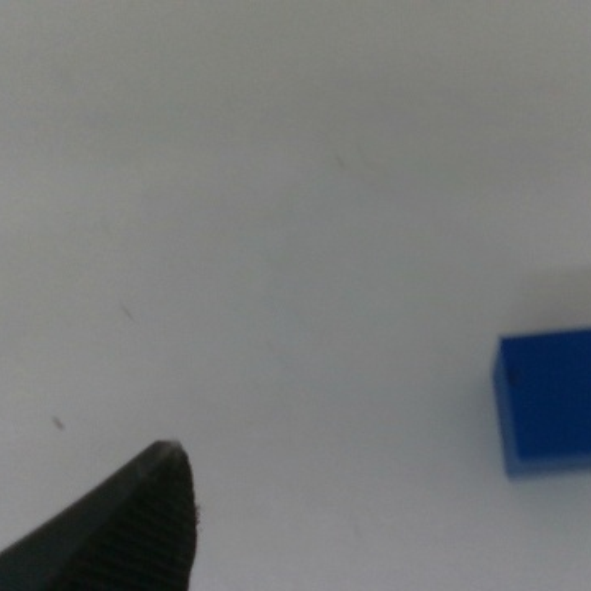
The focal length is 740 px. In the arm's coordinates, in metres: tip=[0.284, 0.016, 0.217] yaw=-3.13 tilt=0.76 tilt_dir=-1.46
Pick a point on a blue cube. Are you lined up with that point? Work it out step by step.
Blue cube: at (570, 399)
Spot straight below the gripper: (439, 569)
Offset right in the picture ≈ 0.052 m
Offset up in the picture ≈ 0.058 m
Picture right, in the arm's axes = (cos(yaw), sin(yaw)) = (cos(-3.13), sin(-3.13)) = (-1.000, -0.012)
Picture up, in the arm's axes = (-sin(yaw), cos(yaw)) = (0.012, -1.000)
Move = offset right * picture right + offset up * picture up = 0.052 * (-1.000, -0.012) + 0.058 * (0.012, -1.000) = (-0.051, -0.059) m
New position = tip + move = (0.284, 0.016) + (-0.051, -0.059) = (0.233, -0.043) m
Distance to move = sqrt((-0.051)^2 + (-0.059)^2) = 0.078 m
Lined up (within 0.02 m)? 0.078 >= 0.02, so no
